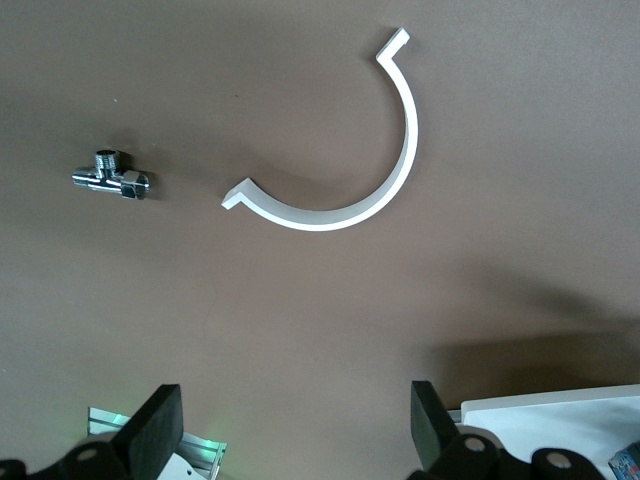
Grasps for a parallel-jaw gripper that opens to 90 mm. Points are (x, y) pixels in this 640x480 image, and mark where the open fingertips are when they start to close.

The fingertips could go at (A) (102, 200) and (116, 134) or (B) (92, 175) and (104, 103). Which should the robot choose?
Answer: A

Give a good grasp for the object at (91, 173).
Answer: [[110, 137], [113, 199]]

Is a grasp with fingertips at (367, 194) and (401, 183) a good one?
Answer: No

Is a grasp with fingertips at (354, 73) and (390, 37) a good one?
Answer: No

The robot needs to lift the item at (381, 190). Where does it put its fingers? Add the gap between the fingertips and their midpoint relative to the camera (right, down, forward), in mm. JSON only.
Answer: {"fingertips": [[363, 185], [385, 209]], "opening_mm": 30, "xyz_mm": [44, -40, 334]}

